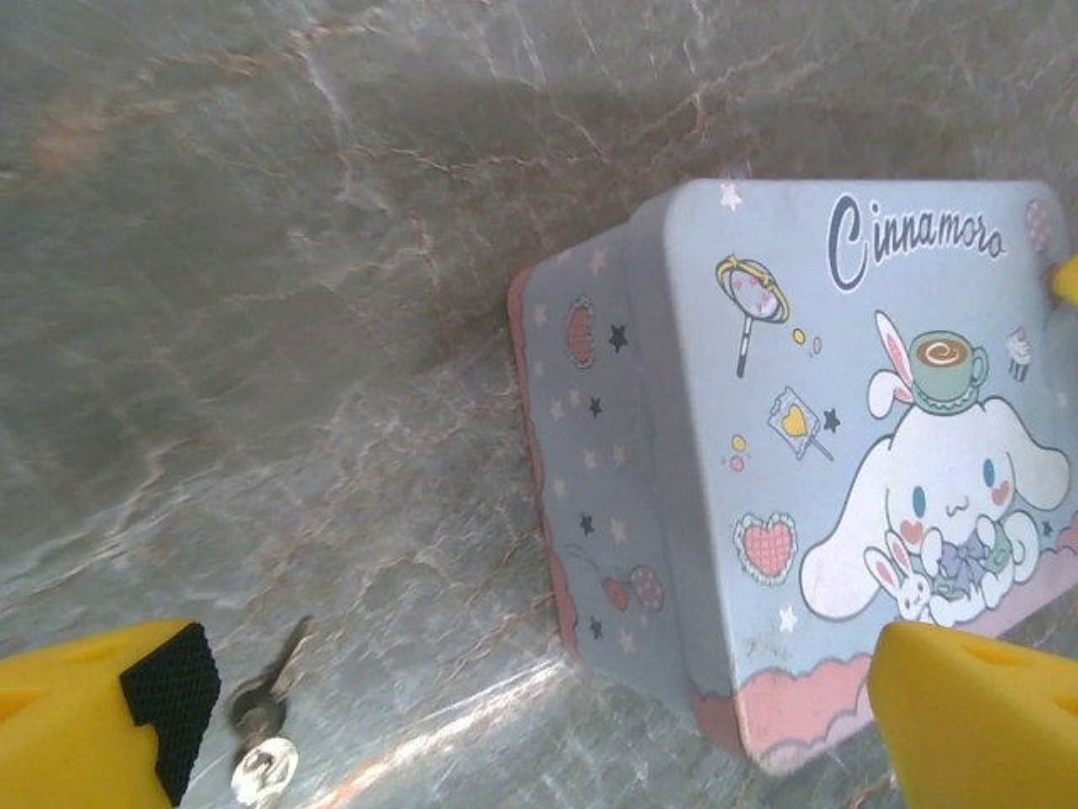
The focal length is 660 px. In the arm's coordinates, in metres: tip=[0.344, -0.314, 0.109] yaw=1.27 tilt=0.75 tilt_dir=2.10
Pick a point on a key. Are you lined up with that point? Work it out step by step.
Key: pixel (260, 700)
Spot straight below the gripper: (355, 565)
Offset right in the picture ~ -0.023 m
Offset up in the picture ~ -0.030 m
Picture right, in the arm's axes = (cos(yaw), sin(yaw)) = (cos(1.27), sin(1.27)) = (0.296, 0.955)
Picture up, in the arm's axes = (-sin(yaw), cos(yaw)) = (-0.955, 0.296)
Move = offset right * picture right + offset up * picture up = -0.023 * (0.296, 0.955) + (-0.030) * (-0.955, 0.296) = (0.022, -0.031) m
New position = tip + move = (0.344, -0.314) + (0.022, -0.031) = (0.366, -0.345) m
Distance to move = sqrt(0.022**2 + (-0.031)**2) = 0.038 m
Lined up (within 0.02 m)? 0.038 >= 0.02, so no
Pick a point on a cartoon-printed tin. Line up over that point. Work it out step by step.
Cartoon-printed tin: pixel (799, 391)
Spot straight below the gripper: (355, 565)
Offset right in the picture ~ 0.077 m
Offset up in the picture ~ 0.042 m
Picture right, in the arm's axes = (cos(yaw), sin(yaw)) = (cos(1.27), sin(1.27)) = (0.296, 0.955)
Picture up, in the arm's axes = (-sin(yaw), cos(yaw)) = (-0.955, 0.296)
Move = offset right * picture right + offset up * picture up = 0.077 * (0.296, 0.955) + 0.042 * (-0.955, 0.296) = (-0.017, 0.086) m
New position = tip + move = (0.344, -0.314) + (-0.017, 0.086) = (0.327, -0.228) m
Distance to move = sqrt((-0.017)**2 + 0.086**2) = 0.088 m
Lined up to begin with (within 0.02 m)? 0.088 >= 0.02, so no
